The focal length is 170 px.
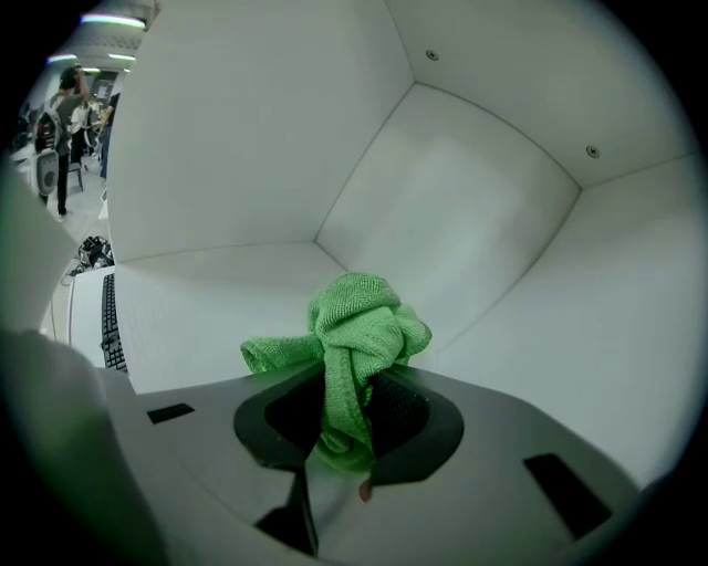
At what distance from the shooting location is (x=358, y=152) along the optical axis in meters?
0.183

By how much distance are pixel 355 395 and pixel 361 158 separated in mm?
255

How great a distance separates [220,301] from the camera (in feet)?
0.342

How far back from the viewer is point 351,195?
0.215 meters

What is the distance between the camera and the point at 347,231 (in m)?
0.233

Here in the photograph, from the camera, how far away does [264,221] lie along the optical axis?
6.40 inches

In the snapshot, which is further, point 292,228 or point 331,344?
point 292,228

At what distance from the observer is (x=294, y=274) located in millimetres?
177

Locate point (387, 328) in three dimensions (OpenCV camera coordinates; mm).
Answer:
(20, 29, 97)

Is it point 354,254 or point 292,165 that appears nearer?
point 292,165

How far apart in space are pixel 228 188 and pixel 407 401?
191mm

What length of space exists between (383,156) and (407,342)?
0.710 feet

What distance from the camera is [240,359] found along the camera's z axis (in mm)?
86

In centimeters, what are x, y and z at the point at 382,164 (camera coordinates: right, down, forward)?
(3.6, -15.0, 18.8)

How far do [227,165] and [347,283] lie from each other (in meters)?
0.131

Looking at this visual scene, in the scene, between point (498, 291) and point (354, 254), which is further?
point (354, 254)

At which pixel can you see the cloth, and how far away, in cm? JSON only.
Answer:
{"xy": [361, 325], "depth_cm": 9.6}

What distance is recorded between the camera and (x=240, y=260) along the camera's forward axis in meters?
0.143
